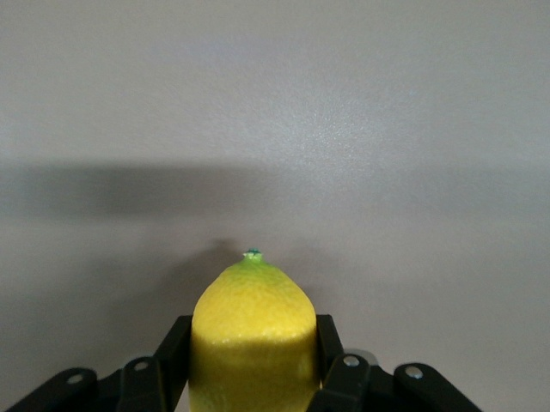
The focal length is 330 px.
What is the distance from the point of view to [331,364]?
0.118 meters

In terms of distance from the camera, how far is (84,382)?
0.103 m

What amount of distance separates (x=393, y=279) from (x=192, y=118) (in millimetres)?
159

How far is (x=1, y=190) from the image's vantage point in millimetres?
179

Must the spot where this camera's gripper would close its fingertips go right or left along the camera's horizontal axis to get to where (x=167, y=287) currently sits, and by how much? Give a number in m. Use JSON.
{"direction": "left", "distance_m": 0.055}

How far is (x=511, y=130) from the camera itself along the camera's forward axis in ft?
0.690

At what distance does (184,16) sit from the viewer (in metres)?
0.178

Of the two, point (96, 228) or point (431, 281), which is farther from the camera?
point (431, 281)

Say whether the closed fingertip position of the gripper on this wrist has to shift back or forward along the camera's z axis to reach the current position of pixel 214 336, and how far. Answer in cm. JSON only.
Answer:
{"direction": "back", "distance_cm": 3.9}

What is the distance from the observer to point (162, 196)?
0.190m

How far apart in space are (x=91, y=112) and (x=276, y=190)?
0.110m

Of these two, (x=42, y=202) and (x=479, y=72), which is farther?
(x=479, y=72)

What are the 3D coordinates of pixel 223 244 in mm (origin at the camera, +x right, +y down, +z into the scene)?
(-32, 22, 198)

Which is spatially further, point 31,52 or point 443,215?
point 443,215

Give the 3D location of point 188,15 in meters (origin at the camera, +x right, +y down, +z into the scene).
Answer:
(-0.048, -0.104, 0.178)

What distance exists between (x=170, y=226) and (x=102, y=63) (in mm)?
95

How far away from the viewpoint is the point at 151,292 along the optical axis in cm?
19.6

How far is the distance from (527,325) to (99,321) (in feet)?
0.934

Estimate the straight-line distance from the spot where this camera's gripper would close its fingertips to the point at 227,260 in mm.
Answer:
49

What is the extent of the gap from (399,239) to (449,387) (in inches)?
4.76

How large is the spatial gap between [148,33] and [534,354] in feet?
1.074

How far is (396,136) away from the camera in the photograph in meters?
0.202

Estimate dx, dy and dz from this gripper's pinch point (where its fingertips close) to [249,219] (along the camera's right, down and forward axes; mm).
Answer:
(-5, -53, 34)

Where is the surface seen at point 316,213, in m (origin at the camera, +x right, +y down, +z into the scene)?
(0.024, 0.004, 0.202)

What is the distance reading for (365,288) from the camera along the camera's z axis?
8.38 inches
